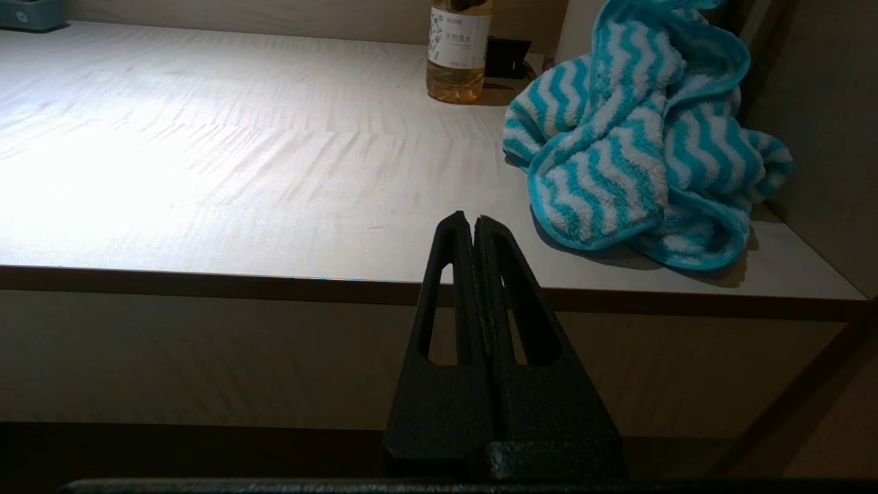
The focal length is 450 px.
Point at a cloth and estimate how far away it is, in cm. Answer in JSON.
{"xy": [645, 163], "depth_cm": 27.8}
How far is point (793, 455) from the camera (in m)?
0.36
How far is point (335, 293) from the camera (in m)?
0.27
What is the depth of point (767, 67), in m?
0.37
